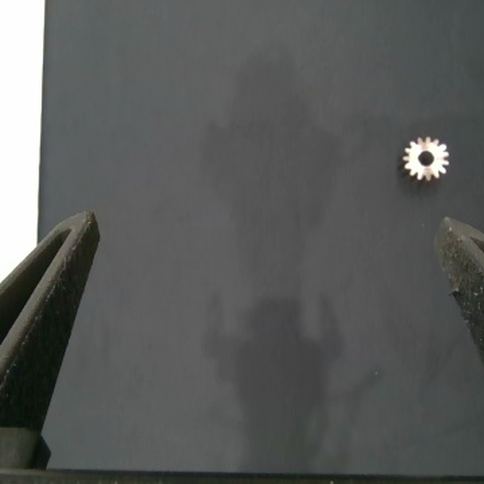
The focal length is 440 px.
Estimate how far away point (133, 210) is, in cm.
45.9
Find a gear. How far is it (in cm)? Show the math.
Pixel: (426, 155)
Opposite edges: (404, 159), (445, 159)
Span in pixels = 445 - 404 = 41 px
Actual span: about 3.8 cm
Depth = focal length * actual span / span in pixels = 440 * 3.8 / 41 = 40.8 cm
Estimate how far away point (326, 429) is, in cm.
42.0
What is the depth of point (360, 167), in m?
0.439
